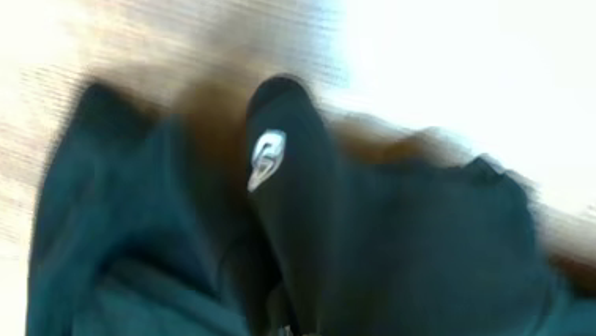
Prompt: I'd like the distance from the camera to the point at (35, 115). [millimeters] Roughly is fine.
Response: 302 mm

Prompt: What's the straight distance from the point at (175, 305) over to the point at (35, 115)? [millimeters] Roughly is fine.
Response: 139 mm

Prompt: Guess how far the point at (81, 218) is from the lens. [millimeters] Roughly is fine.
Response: 279 mm

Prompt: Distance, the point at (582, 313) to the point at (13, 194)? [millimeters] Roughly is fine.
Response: 350 mm

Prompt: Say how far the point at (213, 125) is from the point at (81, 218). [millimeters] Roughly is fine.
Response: 89 mm

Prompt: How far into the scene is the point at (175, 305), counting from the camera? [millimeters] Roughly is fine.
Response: 284 mm

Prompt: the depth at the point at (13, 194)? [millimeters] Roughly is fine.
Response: 317 mm

